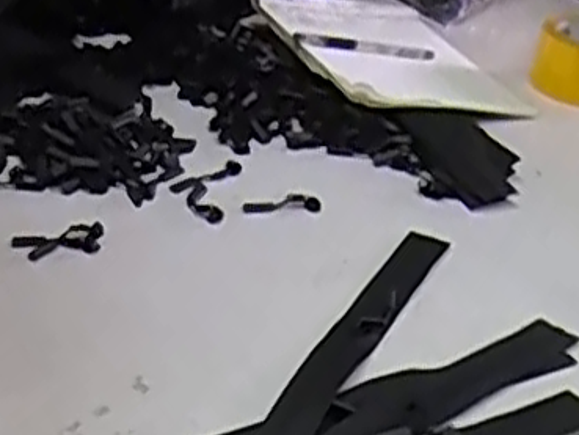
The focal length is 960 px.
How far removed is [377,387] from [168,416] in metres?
0.12

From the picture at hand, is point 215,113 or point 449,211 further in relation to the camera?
point 215,113

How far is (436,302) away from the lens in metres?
0.64

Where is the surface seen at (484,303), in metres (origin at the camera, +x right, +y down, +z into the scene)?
(0.126, 0.057, 0.639)

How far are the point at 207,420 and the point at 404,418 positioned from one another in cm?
10.9

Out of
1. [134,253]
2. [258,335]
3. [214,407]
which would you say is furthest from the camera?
[134,253]

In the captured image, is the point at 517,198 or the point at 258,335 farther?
the point at 517,198

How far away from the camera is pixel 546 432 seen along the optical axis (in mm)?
547

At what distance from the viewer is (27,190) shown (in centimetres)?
72.1

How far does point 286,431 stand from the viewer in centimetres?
52.3

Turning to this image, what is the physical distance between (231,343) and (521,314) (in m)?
0.19

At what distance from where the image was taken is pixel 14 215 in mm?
687

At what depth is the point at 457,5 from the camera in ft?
3.57

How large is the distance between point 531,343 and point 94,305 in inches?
10.96

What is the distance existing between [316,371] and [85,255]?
0.20 meters

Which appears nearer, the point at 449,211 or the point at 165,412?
the point at 165,412

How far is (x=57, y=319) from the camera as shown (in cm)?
59.9

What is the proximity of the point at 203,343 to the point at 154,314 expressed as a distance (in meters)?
0.04

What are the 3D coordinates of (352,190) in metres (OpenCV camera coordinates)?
(0.048, -0.020, 0.756)

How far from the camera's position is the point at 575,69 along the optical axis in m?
0.94

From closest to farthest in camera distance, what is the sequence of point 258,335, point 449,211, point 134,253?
1. point 258,335
2. point 134,253
3. point 449,211

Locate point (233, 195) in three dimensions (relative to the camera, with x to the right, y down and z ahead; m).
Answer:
(-0.044, -0.017, 0.737)

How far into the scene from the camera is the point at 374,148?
2.648 feet
